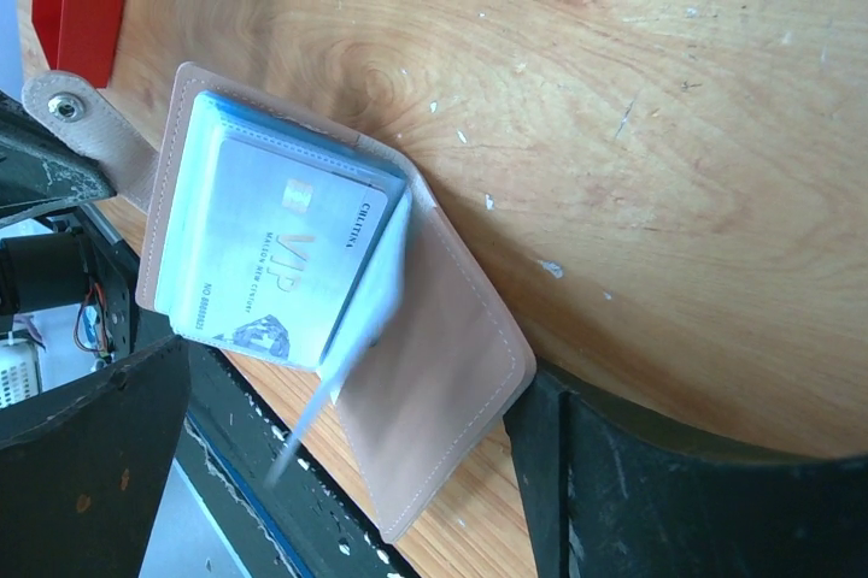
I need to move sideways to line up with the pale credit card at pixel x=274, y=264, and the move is 2.5 cm to the left.
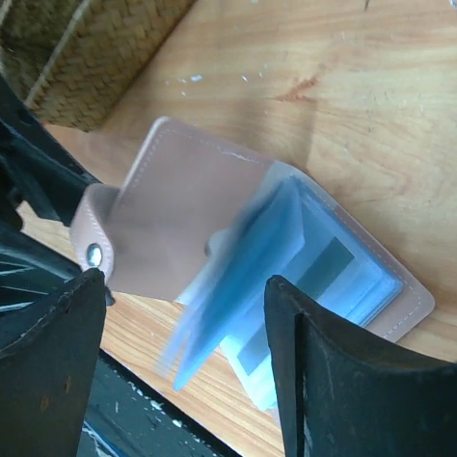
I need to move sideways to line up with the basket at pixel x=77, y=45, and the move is 6.7 cm to the left.
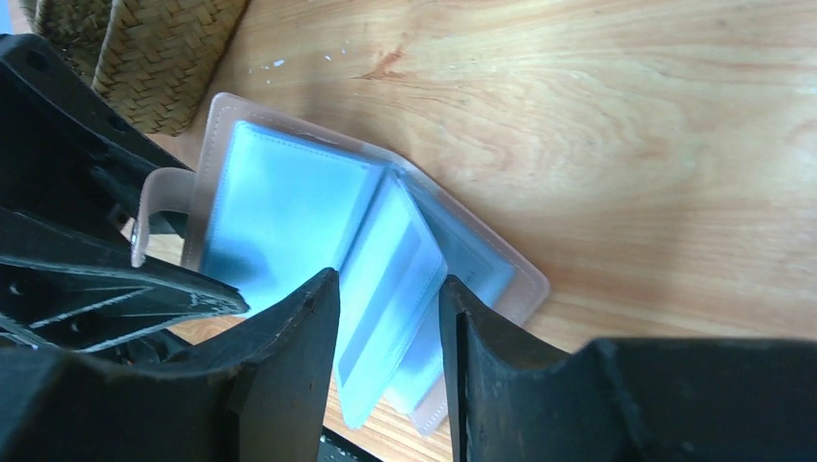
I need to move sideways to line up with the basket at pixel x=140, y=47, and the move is 13.1 cm to the left.
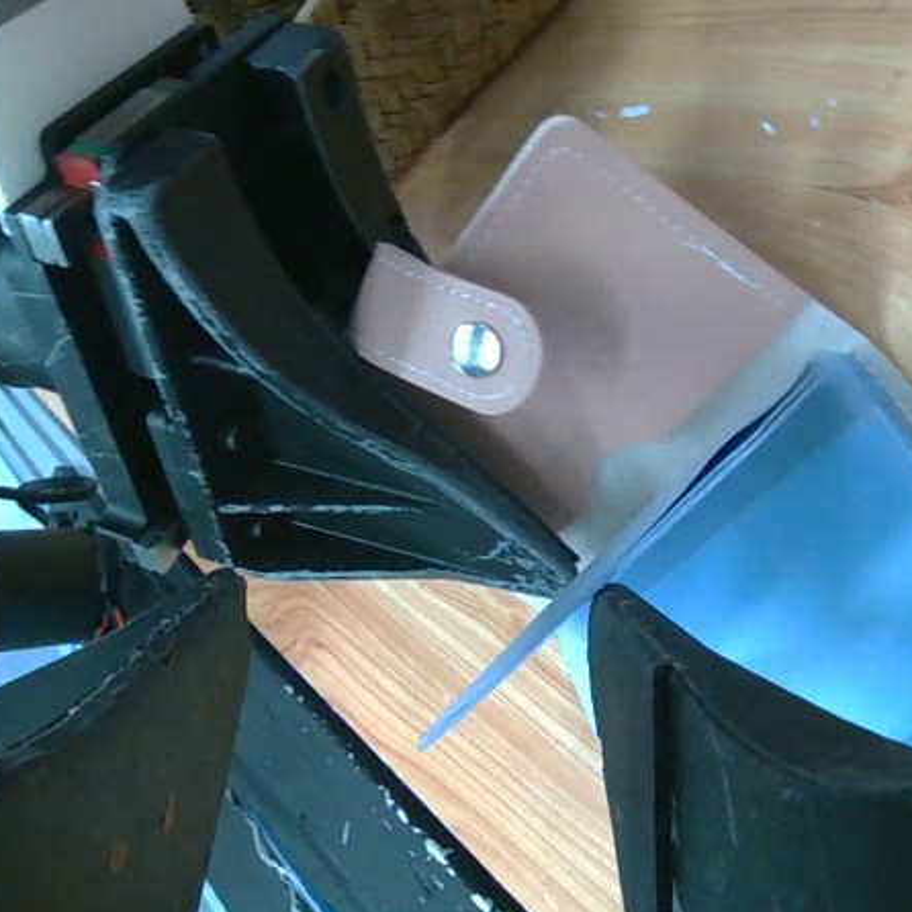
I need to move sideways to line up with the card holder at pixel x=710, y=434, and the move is 6.3 cm to the right.
